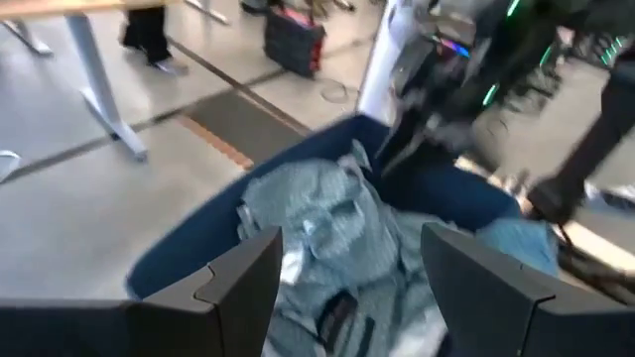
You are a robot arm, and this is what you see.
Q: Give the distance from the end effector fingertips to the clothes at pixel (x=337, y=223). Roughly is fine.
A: 252 mm
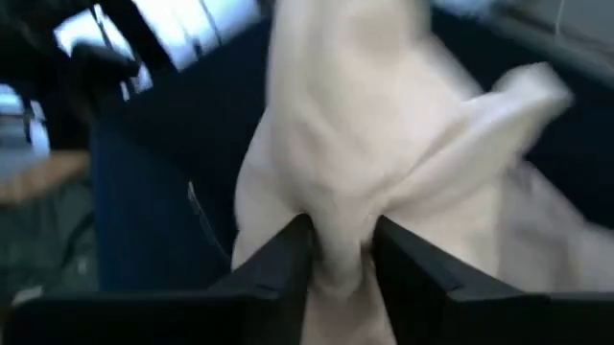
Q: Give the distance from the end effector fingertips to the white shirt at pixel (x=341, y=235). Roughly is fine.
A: 15 mm
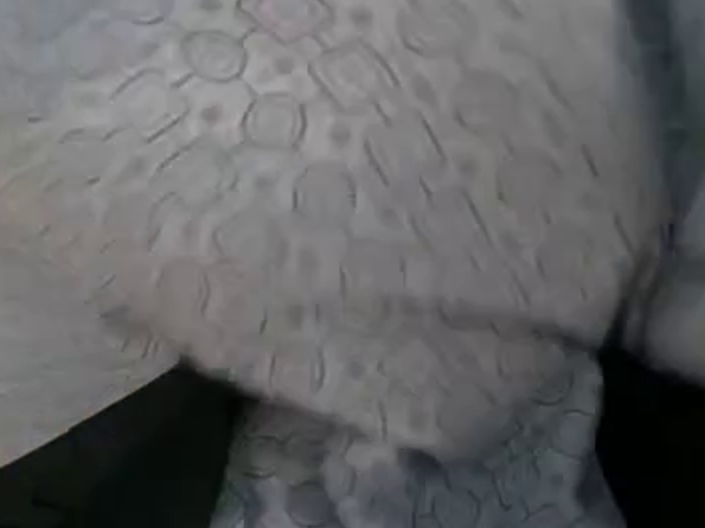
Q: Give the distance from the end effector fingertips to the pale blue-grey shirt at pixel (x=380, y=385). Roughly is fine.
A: 21 mm
